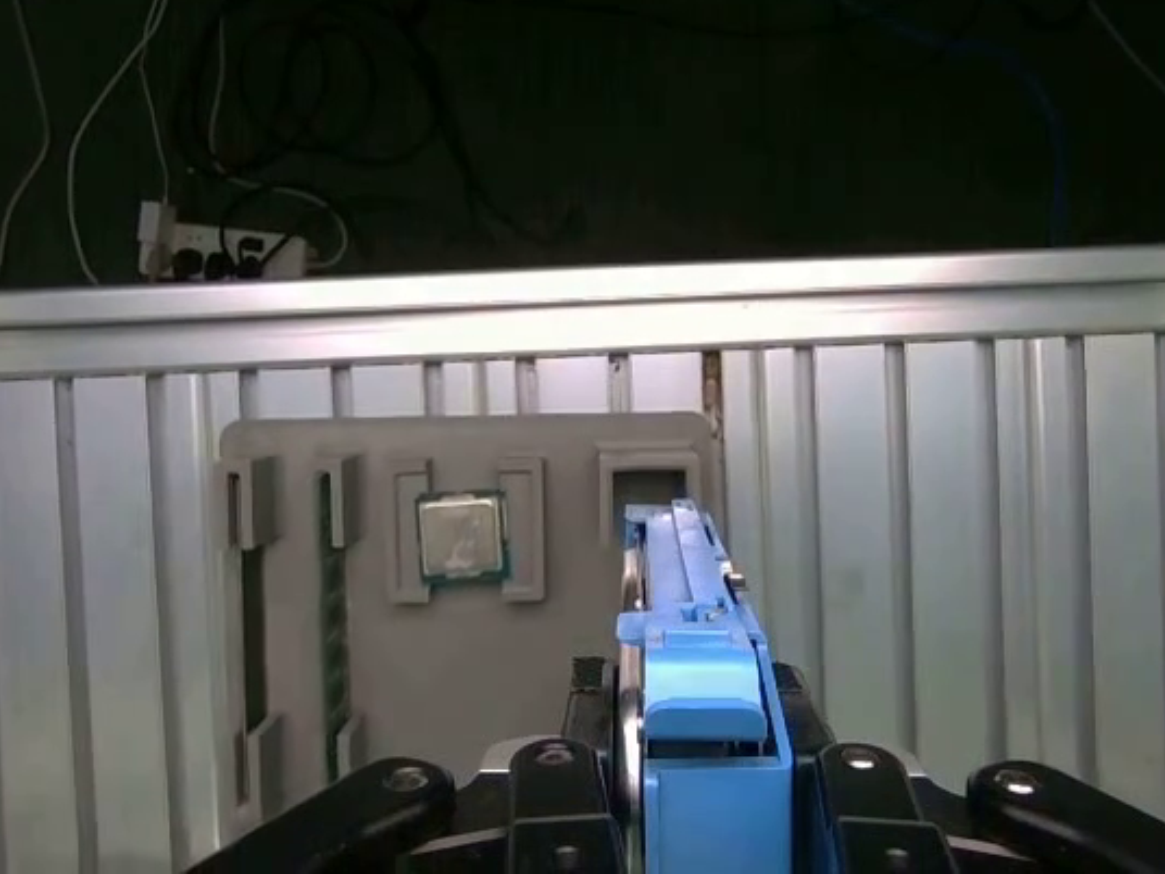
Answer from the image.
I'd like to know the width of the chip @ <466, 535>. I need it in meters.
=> roughly 0.035 m
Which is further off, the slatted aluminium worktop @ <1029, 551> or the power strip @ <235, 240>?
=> It's the power strip.
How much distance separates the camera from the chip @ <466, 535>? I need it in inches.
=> 13.7 in, roughly.
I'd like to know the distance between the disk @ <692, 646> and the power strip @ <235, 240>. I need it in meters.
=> ~1.176 m
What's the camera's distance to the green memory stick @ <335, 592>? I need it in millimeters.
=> Somewhere near 351 mm.
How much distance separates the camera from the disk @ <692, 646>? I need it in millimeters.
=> About 129 mm from the camera.
